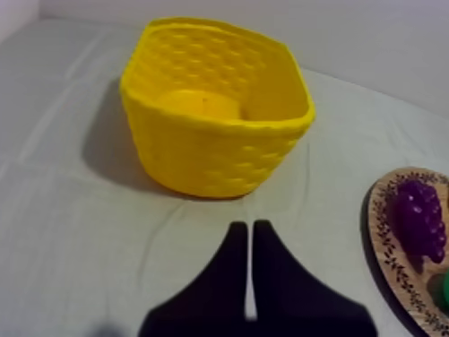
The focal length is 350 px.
Q: Give your best guess for how wide the basket is. [meters]
A: 0.179 m
